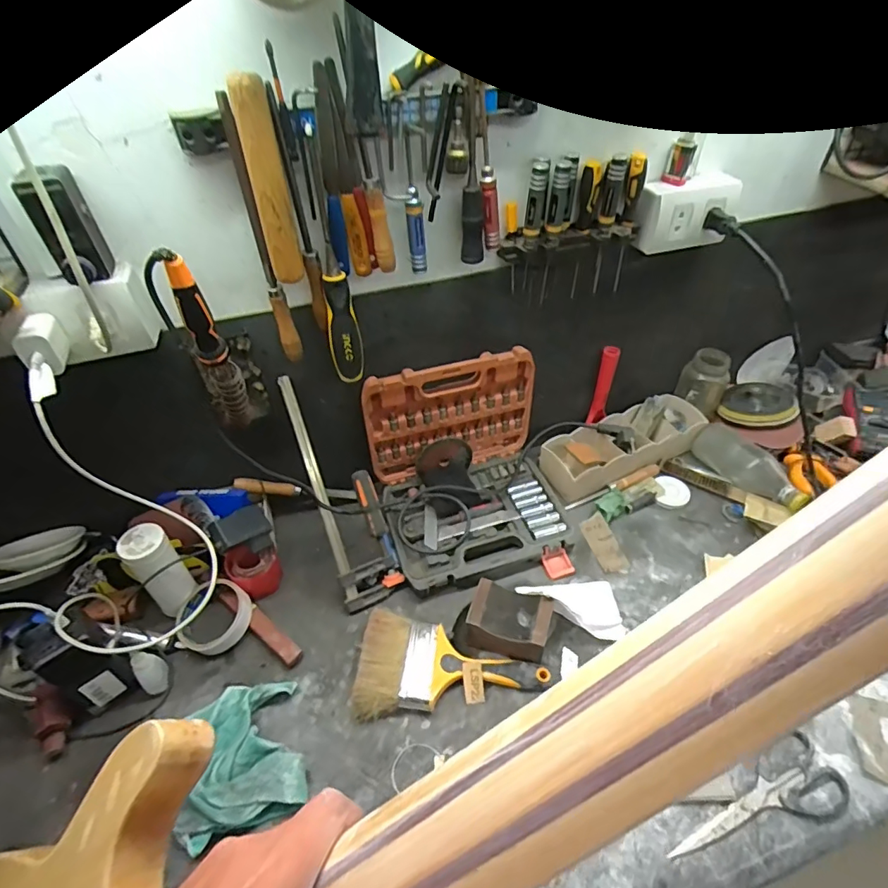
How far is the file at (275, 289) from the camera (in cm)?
51.4
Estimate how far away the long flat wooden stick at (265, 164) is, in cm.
46.4
